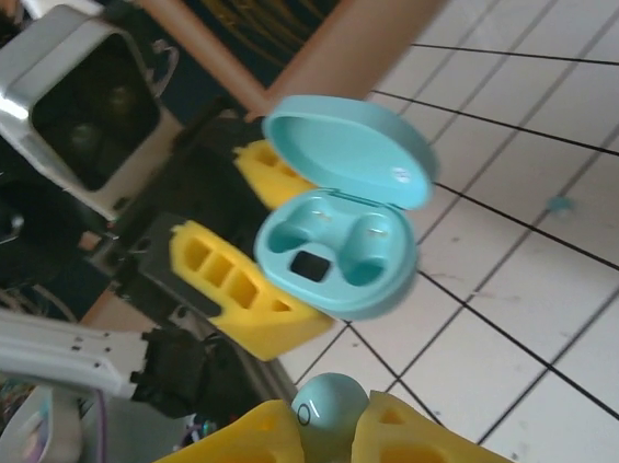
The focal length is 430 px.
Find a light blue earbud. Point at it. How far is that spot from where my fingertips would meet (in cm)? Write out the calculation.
Where the fingertips would meet: pixel (327, 426), depth ≈ 9.3 cm
Light blue earbud: pixel (331, 402), depth ≈ 8.2 cm
Forward = object depth − fingertip depth = 8.2 − 9.3 = -1.1 cm
Right of the fingertips ≈ 0.1 cm
Down from the fingertips ≈ -0.9 cm
Total distance = √(forward² + right² + down²) = √((-1.1)² + 0.1² + (-0.9)²) = 1.4 cm
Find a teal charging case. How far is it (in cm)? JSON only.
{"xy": [337, 246], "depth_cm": 14.0}
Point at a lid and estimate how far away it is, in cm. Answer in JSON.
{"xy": [351, 147], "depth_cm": 13.2}
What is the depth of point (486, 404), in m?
0.371
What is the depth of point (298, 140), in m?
0.144
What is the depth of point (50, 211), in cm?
24.5
